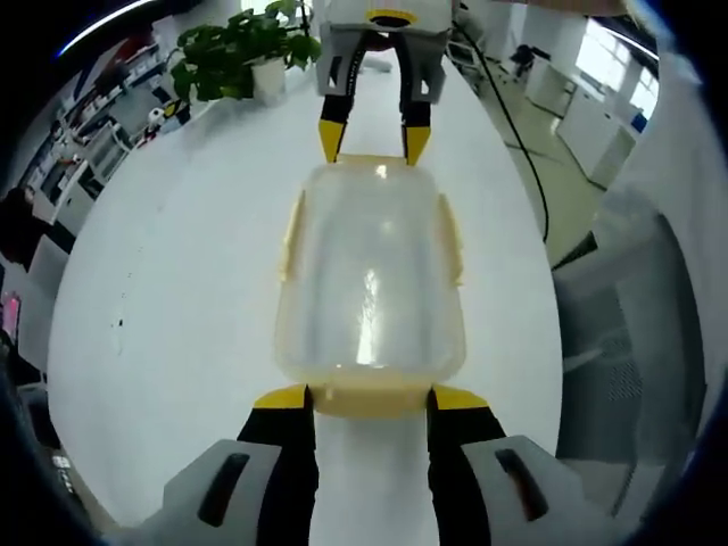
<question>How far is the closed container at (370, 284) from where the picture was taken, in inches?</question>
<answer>Depth: 8.0 in.</answer>
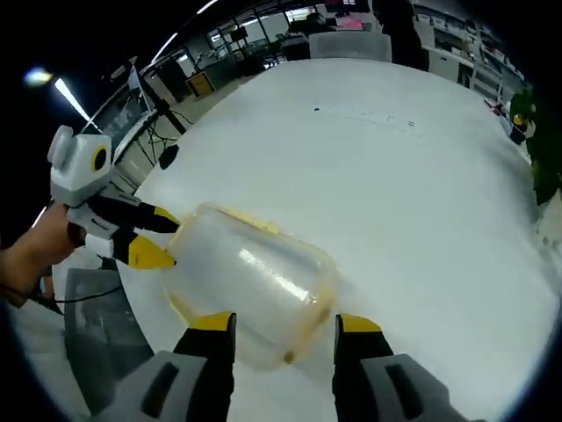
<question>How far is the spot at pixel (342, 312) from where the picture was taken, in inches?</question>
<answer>Depth: 6.7 in.</answer>
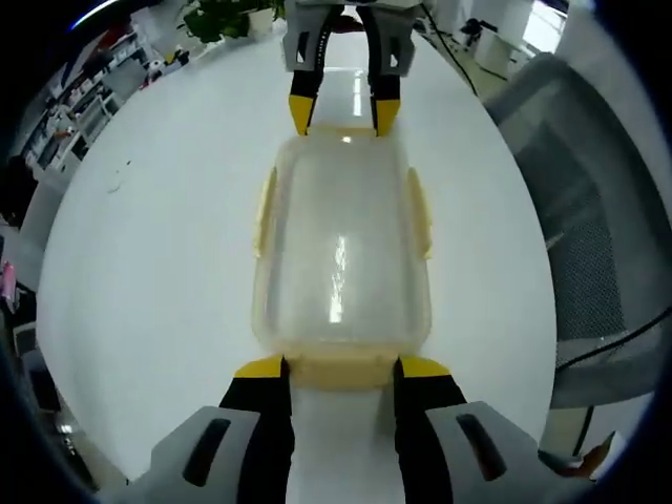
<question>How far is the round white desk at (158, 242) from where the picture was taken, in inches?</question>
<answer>Depth: 6.7 in.</answer>
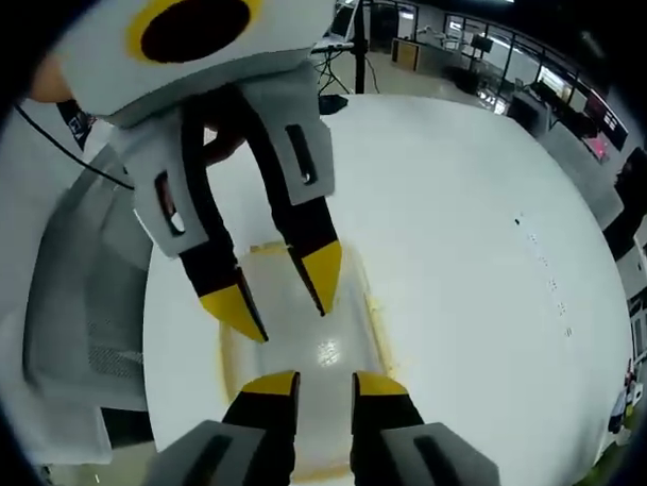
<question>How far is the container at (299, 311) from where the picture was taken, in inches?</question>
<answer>Depth: 8.7 in.</answer>
